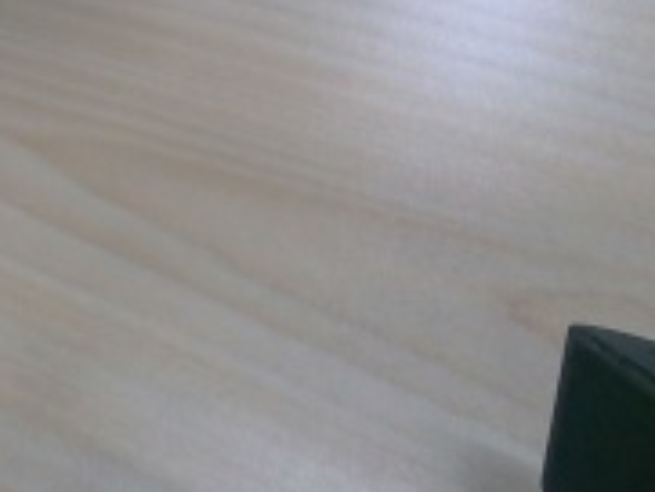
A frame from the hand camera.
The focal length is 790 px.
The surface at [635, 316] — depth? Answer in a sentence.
I'd say 14 cm.
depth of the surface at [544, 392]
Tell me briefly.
13 cm or so.
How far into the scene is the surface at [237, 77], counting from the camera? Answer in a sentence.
I'd estimate 16 cm.
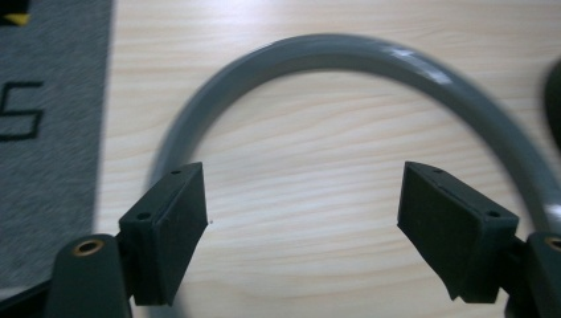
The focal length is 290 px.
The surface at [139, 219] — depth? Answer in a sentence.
I'd say 7 cm.
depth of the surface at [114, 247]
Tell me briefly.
6 cm or so.
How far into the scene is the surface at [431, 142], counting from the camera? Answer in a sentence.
I'd estimate 21 cm.
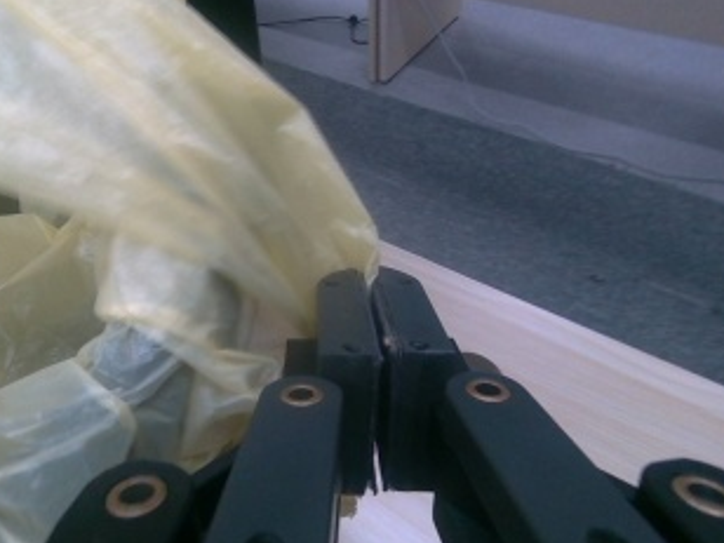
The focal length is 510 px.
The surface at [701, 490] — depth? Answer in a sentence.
I'd say 6 cm.
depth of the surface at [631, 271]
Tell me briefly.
122 cm or so.
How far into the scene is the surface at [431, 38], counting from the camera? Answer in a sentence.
I'd estimate 189 cm.
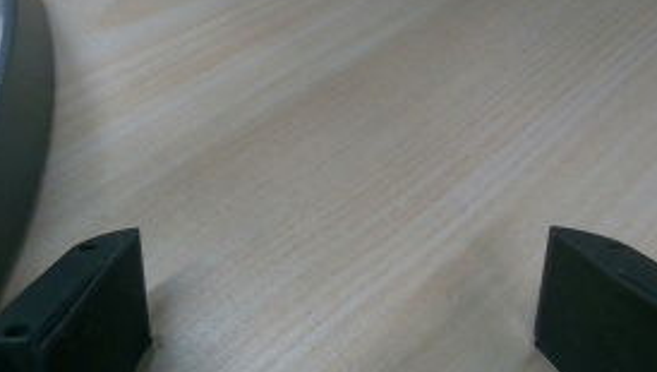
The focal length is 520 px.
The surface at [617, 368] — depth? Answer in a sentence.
I'd say 8 cm.
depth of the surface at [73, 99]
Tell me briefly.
13 cm or so.
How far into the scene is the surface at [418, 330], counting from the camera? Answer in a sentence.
I'd estimate 11 cm.
